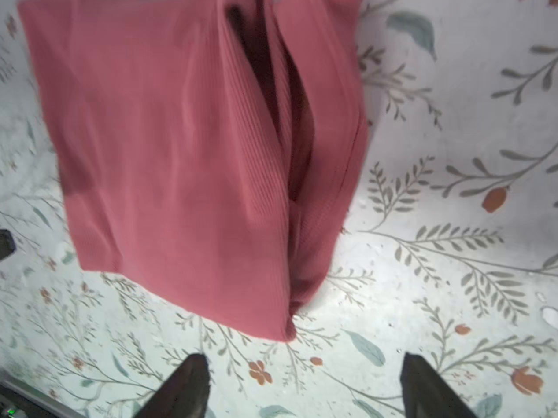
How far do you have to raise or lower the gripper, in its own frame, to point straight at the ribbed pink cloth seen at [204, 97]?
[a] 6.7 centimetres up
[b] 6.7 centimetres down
[a]
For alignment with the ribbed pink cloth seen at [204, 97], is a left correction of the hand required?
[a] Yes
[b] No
[a]
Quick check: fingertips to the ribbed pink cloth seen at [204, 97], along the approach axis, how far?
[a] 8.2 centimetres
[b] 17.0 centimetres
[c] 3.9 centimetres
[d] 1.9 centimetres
[a]
